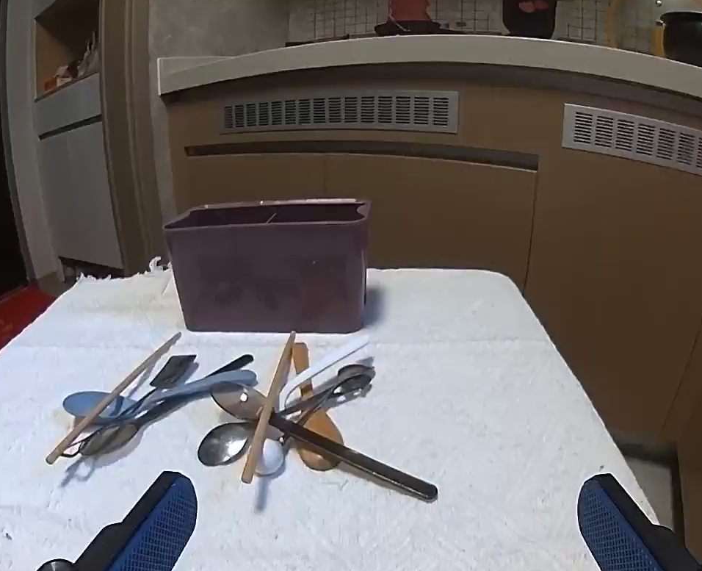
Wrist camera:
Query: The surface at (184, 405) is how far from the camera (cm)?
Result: Its depth is about 32.2 cm.
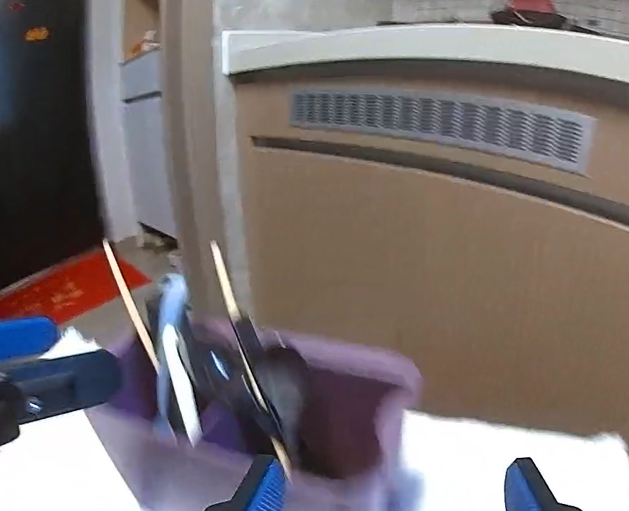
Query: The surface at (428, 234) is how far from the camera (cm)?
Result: Its depth is about 71.1 cm.
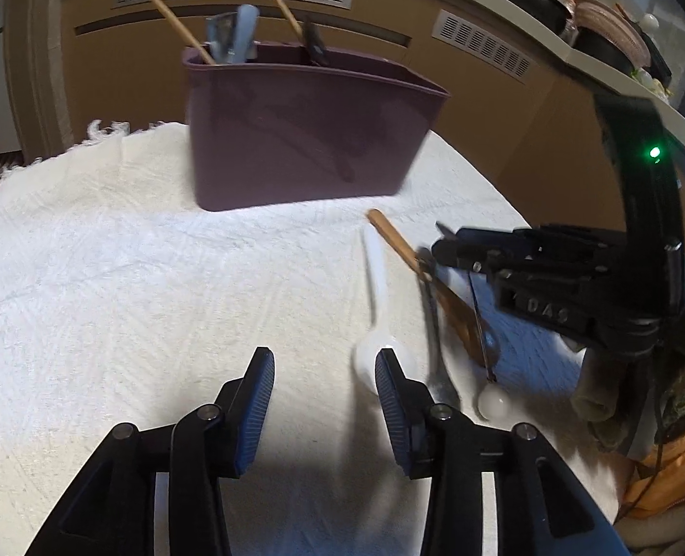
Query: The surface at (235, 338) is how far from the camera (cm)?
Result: Its depth is about 14.2 cm.
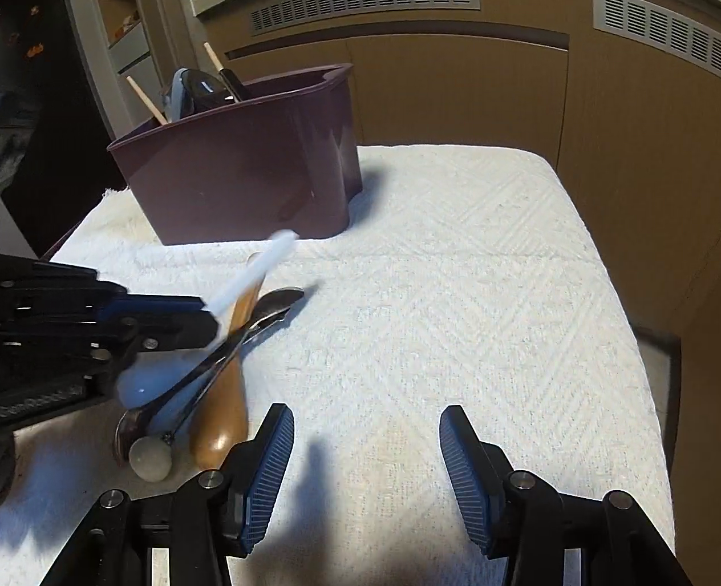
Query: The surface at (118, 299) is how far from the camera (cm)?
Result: Its depth is about 12.6 cm.
